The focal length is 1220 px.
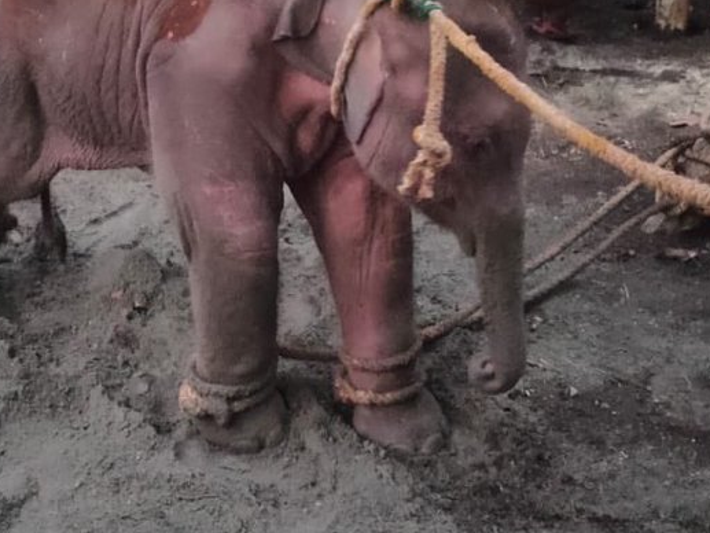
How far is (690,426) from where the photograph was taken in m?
3.64

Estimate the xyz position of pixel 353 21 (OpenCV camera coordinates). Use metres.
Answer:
(0.00, -0.56, 2.78)

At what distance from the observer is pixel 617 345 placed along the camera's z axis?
406 centimetres

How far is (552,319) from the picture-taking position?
4.19m

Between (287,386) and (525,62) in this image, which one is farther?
(287,386)

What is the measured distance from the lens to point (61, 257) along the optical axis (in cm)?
455

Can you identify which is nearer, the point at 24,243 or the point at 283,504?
the point at 283,504

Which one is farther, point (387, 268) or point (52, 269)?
point (52, 269)

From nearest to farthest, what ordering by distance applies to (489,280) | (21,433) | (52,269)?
(489,280) < (21,433) < (52,269)

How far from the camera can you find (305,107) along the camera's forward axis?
9.88 ft

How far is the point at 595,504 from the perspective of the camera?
131 inches

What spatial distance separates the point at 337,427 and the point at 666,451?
91 centimetres

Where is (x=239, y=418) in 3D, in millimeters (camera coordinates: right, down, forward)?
(-321, 415, 3432)

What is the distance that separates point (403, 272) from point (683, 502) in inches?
36.3

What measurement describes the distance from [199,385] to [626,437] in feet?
3.97

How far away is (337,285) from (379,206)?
29 centimetres

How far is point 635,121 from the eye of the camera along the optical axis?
5.87 metres

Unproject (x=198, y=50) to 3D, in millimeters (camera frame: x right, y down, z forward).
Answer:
(-381, -526, 2931)

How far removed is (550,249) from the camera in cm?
418

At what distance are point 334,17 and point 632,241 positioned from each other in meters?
2.23

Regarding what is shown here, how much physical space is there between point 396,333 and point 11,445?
1.14 m

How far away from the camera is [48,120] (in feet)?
12.3

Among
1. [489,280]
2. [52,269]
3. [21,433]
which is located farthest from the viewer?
[52,269]
